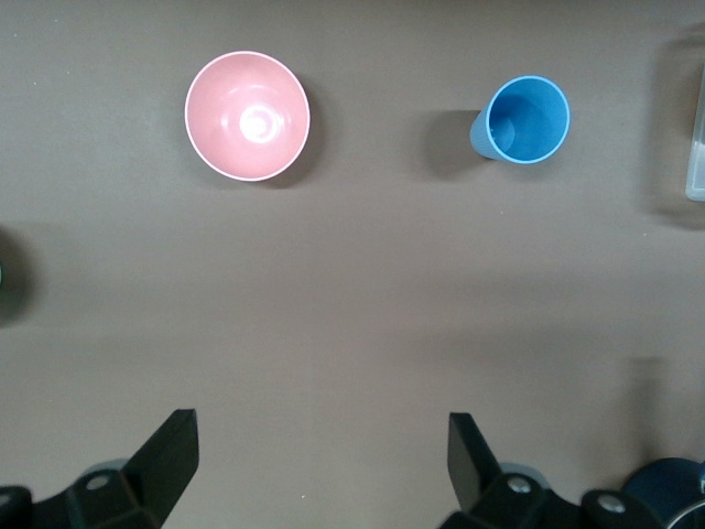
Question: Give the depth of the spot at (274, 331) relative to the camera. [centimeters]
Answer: 56

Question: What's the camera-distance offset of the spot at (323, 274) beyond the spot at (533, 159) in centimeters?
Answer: 11

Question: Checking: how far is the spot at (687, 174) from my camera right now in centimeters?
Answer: 53

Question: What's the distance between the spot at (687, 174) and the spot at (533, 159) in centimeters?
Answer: 25

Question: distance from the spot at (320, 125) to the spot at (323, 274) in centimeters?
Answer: 18

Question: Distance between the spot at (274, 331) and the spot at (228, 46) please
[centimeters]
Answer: 35

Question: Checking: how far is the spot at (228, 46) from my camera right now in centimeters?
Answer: 50

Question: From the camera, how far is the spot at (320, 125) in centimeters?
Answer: 51

